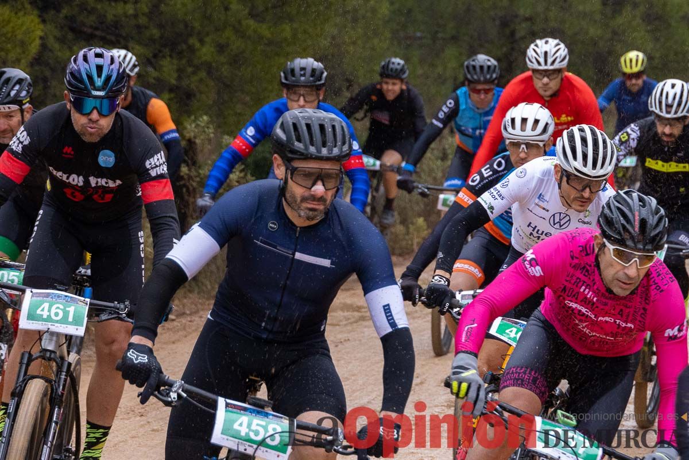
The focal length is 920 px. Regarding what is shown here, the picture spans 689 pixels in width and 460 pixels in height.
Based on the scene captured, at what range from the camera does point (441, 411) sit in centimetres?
727

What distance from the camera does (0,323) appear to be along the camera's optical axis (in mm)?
5578

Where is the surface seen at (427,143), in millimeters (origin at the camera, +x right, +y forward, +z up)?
(954, 10539, 994)

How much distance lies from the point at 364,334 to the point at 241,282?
5.72 metres

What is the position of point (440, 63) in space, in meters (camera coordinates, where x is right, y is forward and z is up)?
(1.69, 16.06, 2.91)

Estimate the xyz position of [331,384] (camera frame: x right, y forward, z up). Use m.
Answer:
(-0.06, 4.01, -0.67)

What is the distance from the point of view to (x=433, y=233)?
5980 mm

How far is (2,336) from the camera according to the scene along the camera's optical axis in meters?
5.71

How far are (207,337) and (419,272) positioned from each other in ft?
5.57

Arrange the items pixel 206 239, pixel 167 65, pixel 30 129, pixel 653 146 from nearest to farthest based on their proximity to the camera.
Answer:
pixel 206 239 → pixel 30 129 → pixel 653 146 → pixel 167 65

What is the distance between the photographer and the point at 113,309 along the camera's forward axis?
4633 millimetres

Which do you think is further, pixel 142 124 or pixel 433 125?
pixel 433 125

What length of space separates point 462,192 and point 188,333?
400 cm

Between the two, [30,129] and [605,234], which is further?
[30,129]

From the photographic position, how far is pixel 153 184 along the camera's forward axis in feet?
16.8

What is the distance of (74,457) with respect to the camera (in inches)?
205

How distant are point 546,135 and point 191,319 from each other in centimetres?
481

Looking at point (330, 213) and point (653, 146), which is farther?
point (653, 146)

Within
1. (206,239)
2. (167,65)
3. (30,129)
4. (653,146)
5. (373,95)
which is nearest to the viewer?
(206,239)

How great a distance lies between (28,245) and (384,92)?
253 inches

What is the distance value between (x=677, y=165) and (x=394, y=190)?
531 centimetres

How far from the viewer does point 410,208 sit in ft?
46.7

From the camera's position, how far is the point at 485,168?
6.60m
